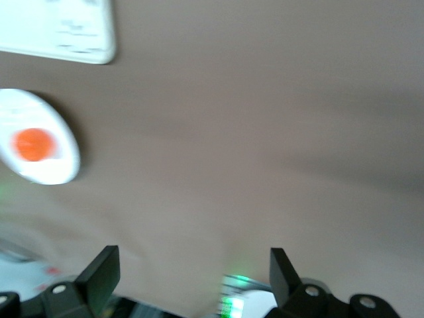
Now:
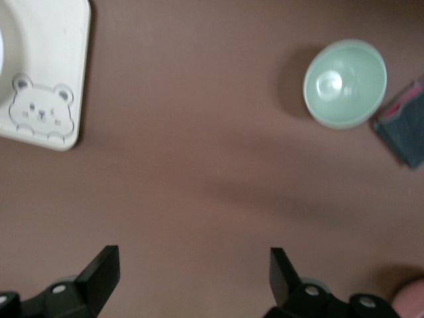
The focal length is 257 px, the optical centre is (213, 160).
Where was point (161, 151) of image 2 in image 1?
[202, 49]
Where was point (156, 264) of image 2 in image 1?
[213, 184]
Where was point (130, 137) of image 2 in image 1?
[166, 38]
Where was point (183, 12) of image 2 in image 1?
out of view
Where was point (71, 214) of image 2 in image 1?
[127, 135]
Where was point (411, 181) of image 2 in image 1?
out of view
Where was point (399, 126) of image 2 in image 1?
out of view
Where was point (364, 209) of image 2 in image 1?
out of view
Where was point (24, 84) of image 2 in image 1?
out of view
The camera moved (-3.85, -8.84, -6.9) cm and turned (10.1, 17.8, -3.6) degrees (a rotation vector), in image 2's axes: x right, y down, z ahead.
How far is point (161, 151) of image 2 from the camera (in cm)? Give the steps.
In image 1: (202, 49)
Lens distortion: small
Corrected for the turn = (202, 49) rotated by (-10.1, -17.8, 3.6) degrees = (127, 92)
Shift in y = 92 - 151 = -59 px
Pixels from centre = 92 - 160 = -68 px
Depth = (focal length * move down - pixels from centre * move ahead) / shift = (257 * (-8.84) - (-68) * (-6.9)) / (-59) = (-2271.88 - 469.2) / (-59) = -2741.08 / (-59) = 46.5 cm
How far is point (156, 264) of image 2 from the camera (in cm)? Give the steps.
In image 1: (213, 184)
Lens distortion: small
Corrected for the turn = (213, 184) rotated by (-10.1, -17.8, 3.6) degrees = (126, 231)
Shift in y = 231 - 264 = -33 px
Pixels from centre = 231 - 160 = 71 px
Depth = (focal length * move down - pixels from centre * move ahead) / shift = (257 * (-8.84) - 71 * (-6.9)) / (-33) = (-2271.88 - (-489.9)) / (-33) = -1781.98 / (-33) = 54.0 cm
